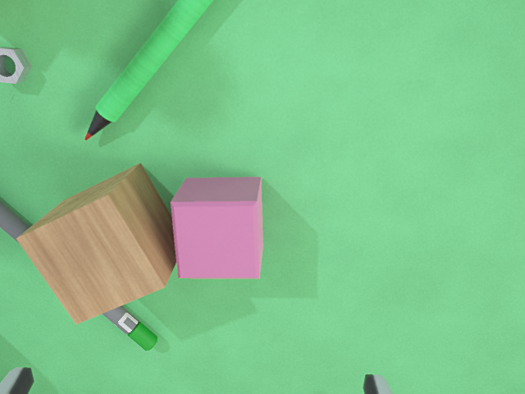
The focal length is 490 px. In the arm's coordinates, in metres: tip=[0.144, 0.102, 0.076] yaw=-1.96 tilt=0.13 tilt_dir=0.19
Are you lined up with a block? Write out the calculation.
Block: pixel (218, 227)
Where the gripper would land: (229, 258)
Gap right in the image ≈ -0.004 m
Gap up in the image ≈ 0.012 m
Image right, in the arm's axes = (cos(yaw), sin(yaw)) = (cos(-1.96), sin(-1.96)) = (-0.379, -0.925)
Image up, in the arm's axes = (-sin(yaw), cos(yaw)) = (0.925, -0.379)
Move = gap right × image right + gap up × image up = -0.004 × (-0.379, -0.925) + 0.012 × (0.925, -0.379) = (0.013, -0.001) m
New position = tip + move = (0.144, 0.102) + (0.013, -0.001) = (0.157, 0.101) m
Length of the move = √(0.013² + (-0.001)²) = 0.013 m
Lined up (within 0.02 m)? 0.013 < 0.02, so yes
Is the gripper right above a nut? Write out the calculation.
Nut: pixel (0, 68)
Where the gripper would land: (229, 258)
Gap right in the image ≈ -0.095 m
Gap up in the image ≈ 0.063 m
Image right, in the arm's axes = (cos(yaw), sin(yaw)) = (cos(-1.96), sin(-1.96)) = (-0.379, -0.925)
Image up, in the arm's axes = (-sin(yaw), cos(yaw)) = (0.925, -0.379)
Move = gap right × image right + gap up × image up = -0.095 × (-0.379, -0.925) + 0.063 × (0.925, -0.379) = (0.094, 0.064) m
New position = tip + move = (0.144, 0.102) + (0.094, 0.064) = (0.238, 0.166) m
Length of the move = √(0.094² + 0.064²) = 0.114 m
Lined up (within 0.02 m)? 0.114 ≥ 0.02, so no
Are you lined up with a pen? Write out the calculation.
Pen: pixel (146, 62)
Where the gripper would land: (229, 258)
Gap right in the image ≈ -0.034 m
Gap up in the image ≈ 0.068 m
Image right, in the arm's axes = (cos(yaw), sin(yaw)) = (cos(-1.96), sin(-1.96)) = (-0.379, -0.925)
Image up, in the arm's axes = (-sin(yaw), cos(yaw)) = (0.925, -0.379)
Move = gap right × image right + gap up × image up = -0.034 × (-0.379, -0.925) + 0.068 × (0.925, -0.379) = (0.076, 0.006) m
New position = tip + move = (0.144, 0.102) + (0.076, 0.006) = (0.220, 0.108) m
Length of the move = √(0.076² + 0.006²) = 0.076 m
Lined up (within 0.02 m)? 0.076 ≥ 0.02, so no
